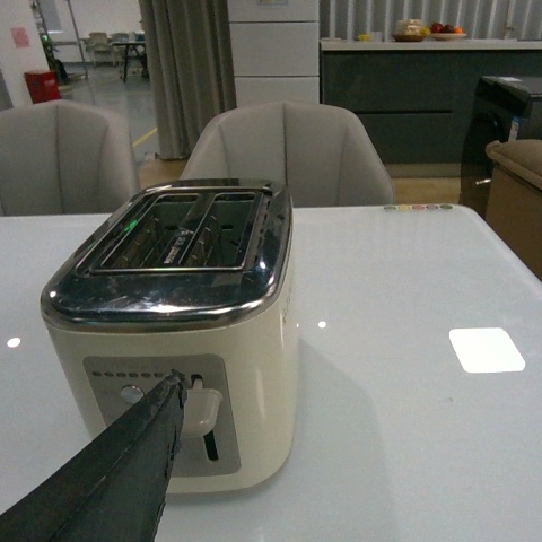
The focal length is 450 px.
**How far are the gripper fingertips from the cream toaster at [173, 338]?
(a) 17.7 cm (b) 10.9 cm (c) 6.8 cm**
(a) 17.7 cm

